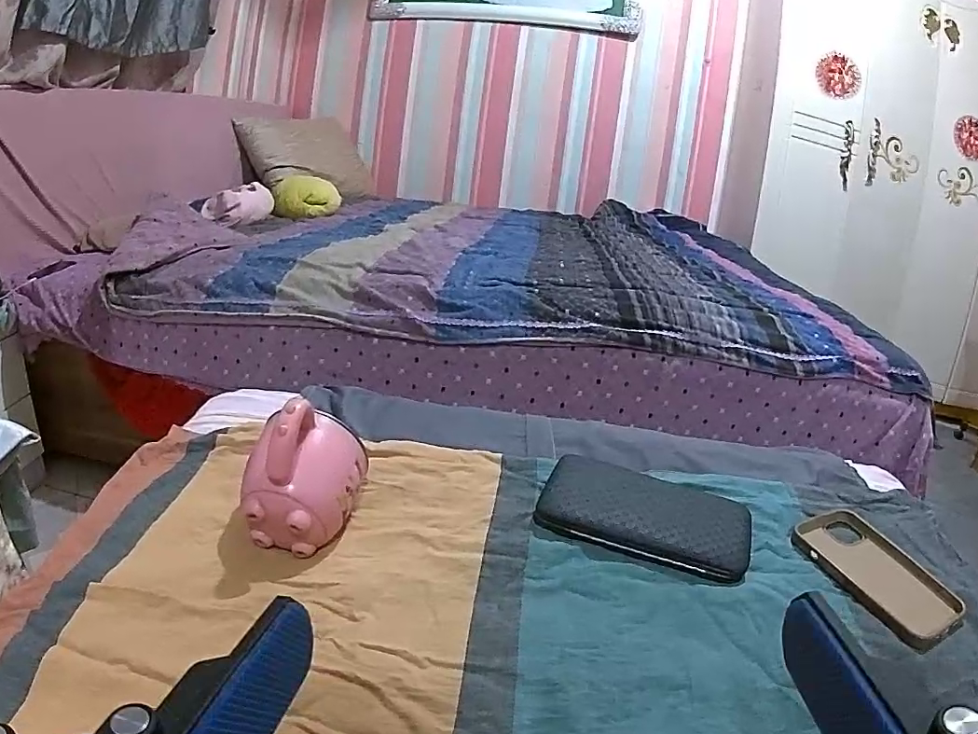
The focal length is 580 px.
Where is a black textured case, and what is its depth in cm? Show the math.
Position in the image: (681, 526)
Opposite edges: (545, 485), (750, 547)
Apparent size = √((750 − 545)² + (547 − 485)²) = 214 px
Actual size ≈ 15.3 cm
Distance = focal length × actual size ÷ apparent size = 580 × 15.3 ÷ 214 = 41.5 cm
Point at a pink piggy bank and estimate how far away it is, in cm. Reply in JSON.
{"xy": [303, 472], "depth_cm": 31.9}
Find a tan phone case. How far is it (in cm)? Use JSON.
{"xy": [862, 560], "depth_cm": 39.1}
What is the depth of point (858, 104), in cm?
182.8
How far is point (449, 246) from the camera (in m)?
1.235
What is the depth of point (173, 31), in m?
1.284
